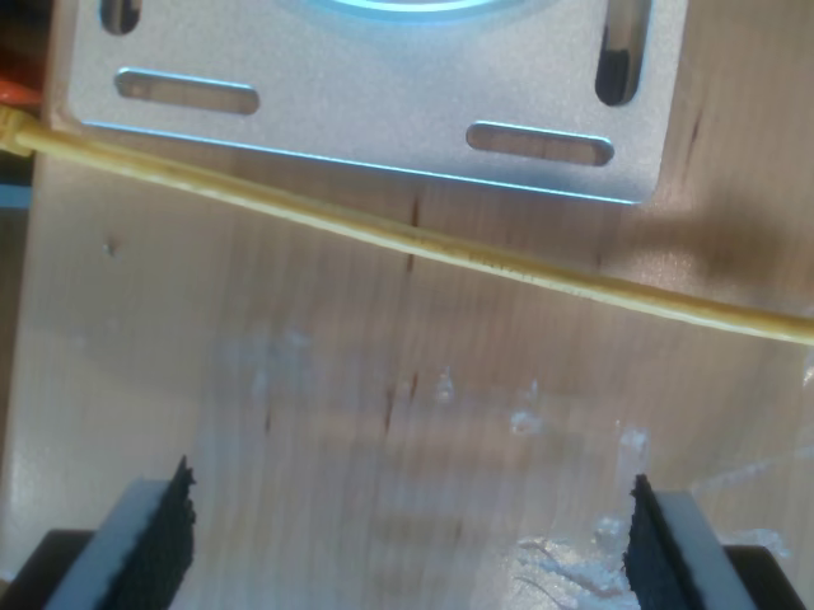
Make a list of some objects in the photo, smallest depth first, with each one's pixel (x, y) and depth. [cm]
1. yellow zip tie: [20, 134]; 16.0 cm
2. silver metal plate: [366, 83]; 16.1 cm

